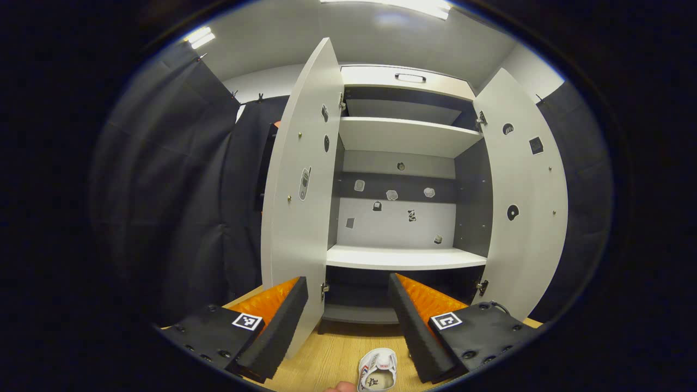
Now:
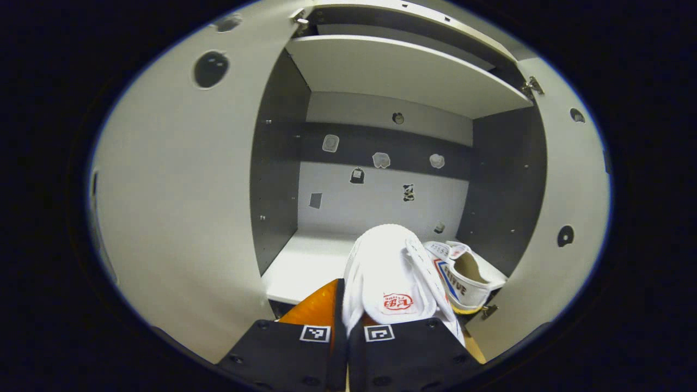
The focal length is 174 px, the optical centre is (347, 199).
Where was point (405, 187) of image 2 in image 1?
[409, 212]
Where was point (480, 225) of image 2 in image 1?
[465, 230]
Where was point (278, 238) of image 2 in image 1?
[329, 239]
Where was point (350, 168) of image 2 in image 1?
[372, 201]
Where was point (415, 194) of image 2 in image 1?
[416, 216]
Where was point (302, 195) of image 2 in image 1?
[341, 219]
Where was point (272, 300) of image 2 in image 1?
[327, 268]
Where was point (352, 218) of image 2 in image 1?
[374, 234]
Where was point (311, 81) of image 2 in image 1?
[346, 145]
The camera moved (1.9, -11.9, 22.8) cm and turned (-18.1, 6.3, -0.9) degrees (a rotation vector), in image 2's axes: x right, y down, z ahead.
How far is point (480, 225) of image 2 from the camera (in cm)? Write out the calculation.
In image 1: (465, 230)
Lens distortion: too large to triangulate
Estimated depth ≈ 37.0 cm
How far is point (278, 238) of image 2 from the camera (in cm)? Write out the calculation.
In image 1: (329, 239)
Lens distortion: too large to triangulate
Estimated depth ≈ 32.4 cm
